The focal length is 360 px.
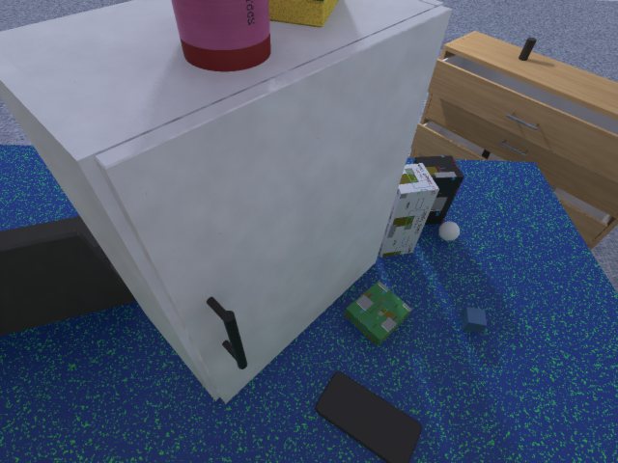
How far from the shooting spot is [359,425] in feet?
1.65

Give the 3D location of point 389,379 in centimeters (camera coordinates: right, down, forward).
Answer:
(12.5, 23.0, 55.5)

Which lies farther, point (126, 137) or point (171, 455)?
point (171, 455)

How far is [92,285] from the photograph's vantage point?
539 millimetres

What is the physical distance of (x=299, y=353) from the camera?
0.58 metres

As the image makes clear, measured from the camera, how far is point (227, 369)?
1.493ft

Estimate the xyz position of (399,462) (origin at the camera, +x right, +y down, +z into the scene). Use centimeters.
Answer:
(12.0, 30.8, 47.7)

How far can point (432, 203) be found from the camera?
609 millimetres

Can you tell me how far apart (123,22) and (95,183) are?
19.1 centimetres

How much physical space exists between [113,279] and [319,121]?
42.4 centimetres

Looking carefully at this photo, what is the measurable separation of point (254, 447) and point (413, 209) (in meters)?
0.44

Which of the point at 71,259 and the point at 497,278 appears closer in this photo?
the point at 71,259

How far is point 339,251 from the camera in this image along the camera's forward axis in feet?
1.68

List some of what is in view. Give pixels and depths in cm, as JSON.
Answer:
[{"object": "ball", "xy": [449, 231], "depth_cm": 71.2}, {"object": "box", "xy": [408, 210], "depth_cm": 61.2}, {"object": "block", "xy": [473, 319], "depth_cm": 59.3}]

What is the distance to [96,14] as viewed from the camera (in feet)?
1.04

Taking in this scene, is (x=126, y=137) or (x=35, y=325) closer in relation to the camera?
(x=126, y=137)

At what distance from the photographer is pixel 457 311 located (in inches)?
25.03

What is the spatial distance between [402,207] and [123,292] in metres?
0.48
